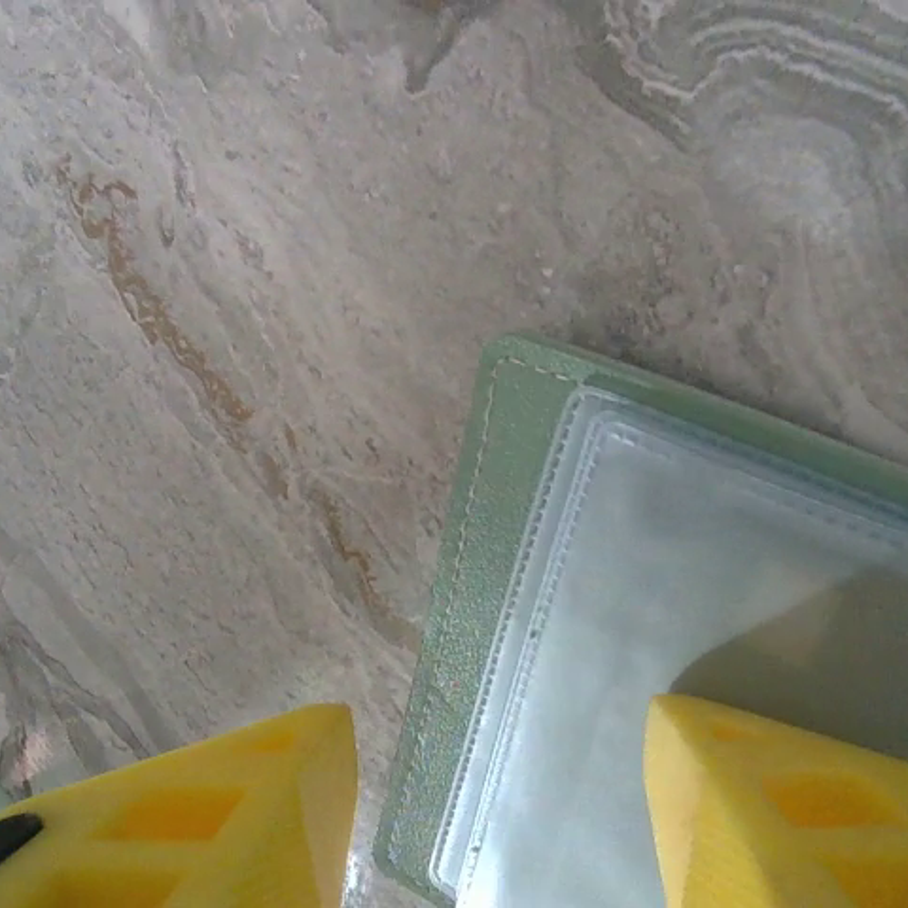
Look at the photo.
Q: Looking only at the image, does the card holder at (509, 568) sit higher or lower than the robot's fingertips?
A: Higher.
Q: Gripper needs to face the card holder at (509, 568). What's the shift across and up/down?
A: Right by 0.1 cm and up by 1.1 cm.
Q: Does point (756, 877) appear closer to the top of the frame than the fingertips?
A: No.
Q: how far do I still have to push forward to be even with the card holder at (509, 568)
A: About 2.0 cm.
